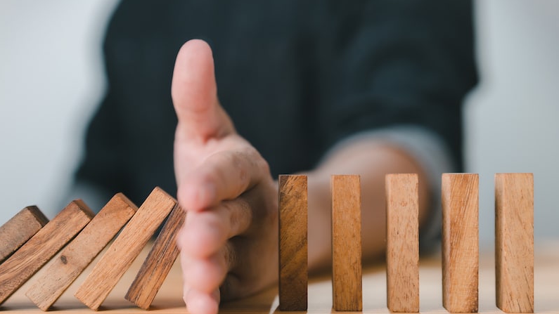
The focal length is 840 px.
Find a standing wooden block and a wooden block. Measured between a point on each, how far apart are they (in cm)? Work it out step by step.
Standing wooden block: at (515, 242), depth ~ 44.5 cm
Wooden block: at (402, 241), depth ~ 44.5 cm
Gap across the image ~ 5.9 cm
Depth gap = 44.5 - 44.5 = 0.0 cm
Straight-line distance = sqrt(gap across the image**2 + depth gap**2) = sqrt(5.9**2 + 0.0**2) = 5.9 cm
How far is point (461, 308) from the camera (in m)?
0.44
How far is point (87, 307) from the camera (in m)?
0.47
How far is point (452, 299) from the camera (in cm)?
44.4
